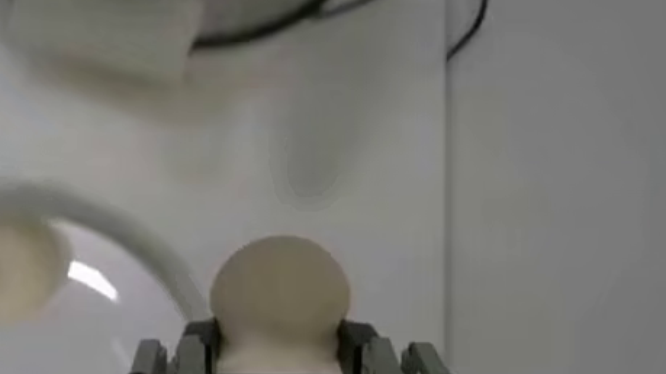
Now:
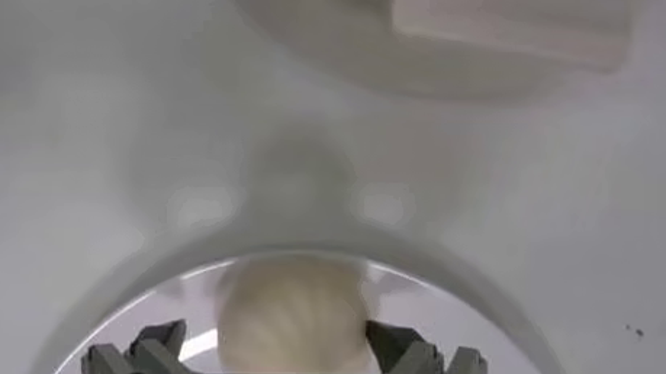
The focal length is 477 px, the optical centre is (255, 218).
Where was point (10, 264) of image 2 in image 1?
out of view
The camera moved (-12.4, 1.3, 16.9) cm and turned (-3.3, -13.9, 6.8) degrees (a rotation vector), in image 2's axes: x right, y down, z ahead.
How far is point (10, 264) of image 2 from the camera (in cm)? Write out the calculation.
In image 1: out of view, so can't triangulate
Depth ≈ 27.1 cm
